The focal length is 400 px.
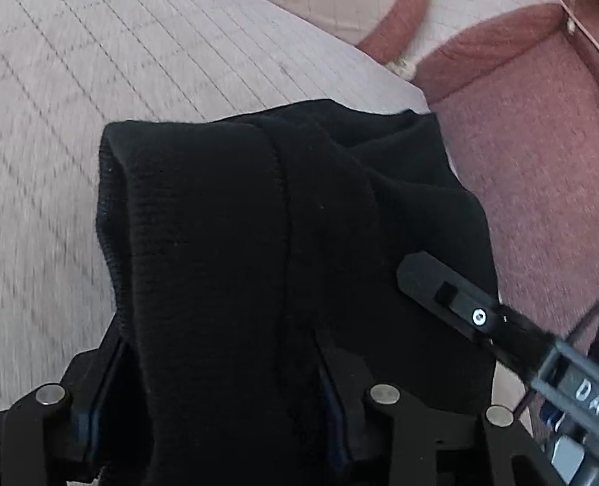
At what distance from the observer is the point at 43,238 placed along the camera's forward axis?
158 mm

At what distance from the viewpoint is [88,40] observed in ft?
0.720

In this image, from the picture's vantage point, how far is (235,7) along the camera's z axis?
0.377 metres

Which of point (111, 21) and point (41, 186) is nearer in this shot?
point (41, 186)

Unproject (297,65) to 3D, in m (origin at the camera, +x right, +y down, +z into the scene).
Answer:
(0.003, -0.188, 0.398)

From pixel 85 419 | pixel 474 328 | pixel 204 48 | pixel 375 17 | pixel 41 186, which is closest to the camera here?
pixel 85 419

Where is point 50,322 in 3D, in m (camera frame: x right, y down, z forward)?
(-0.106, 0.037, 0.147)

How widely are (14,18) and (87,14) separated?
0.194ft

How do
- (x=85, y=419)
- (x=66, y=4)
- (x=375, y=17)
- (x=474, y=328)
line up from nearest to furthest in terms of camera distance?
1. (x=85, y=419)
2. (x=474, y=328)
3. (x=66, y=4)
4. (x=375, y=17)

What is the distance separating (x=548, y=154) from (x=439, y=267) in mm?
608

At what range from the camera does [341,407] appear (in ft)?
0.295

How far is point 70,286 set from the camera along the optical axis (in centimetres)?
16.0

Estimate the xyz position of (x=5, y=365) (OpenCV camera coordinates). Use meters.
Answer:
(-0.116, 0.054, 0.125)

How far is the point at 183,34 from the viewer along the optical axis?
292 mm

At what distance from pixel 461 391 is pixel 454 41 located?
2.150 ft

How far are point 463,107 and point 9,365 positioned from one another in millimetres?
810

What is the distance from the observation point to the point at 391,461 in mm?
68

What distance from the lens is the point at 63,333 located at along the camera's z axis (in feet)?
0.492

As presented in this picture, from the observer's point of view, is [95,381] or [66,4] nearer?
[95,381]

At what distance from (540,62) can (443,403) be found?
2.464 feet

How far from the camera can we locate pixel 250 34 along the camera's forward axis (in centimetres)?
36.7

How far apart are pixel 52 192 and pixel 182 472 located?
0.496ft

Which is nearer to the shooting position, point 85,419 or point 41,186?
point 85,419
